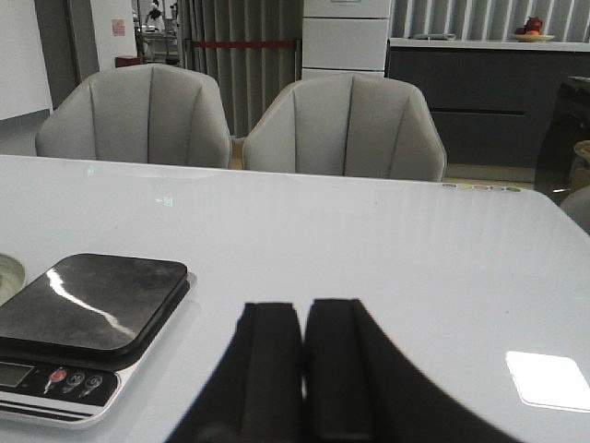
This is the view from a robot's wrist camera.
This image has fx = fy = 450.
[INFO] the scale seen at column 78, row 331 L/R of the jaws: Left
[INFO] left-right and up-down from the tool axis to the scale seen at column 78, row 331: Left by 0.18 meters, down by 0.15 meters
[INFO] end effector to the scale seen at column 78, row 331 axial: 0.21 meters
